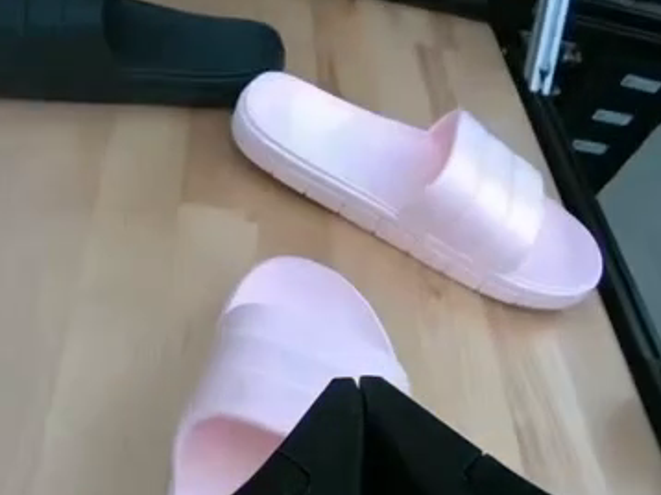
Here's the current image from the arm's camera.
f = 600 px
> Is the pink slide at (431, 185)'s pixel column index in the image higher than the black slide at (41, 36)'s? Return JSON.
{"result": "yes"}
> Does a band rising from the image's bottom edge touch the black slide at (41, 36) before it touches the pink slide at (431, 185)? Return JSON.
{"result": "no"}
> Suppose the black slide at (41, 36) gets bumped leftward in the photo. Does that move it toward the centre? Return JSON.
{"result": "no"}
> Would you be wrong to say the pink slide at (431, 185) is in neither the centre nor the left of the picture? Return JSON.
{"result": "no"}
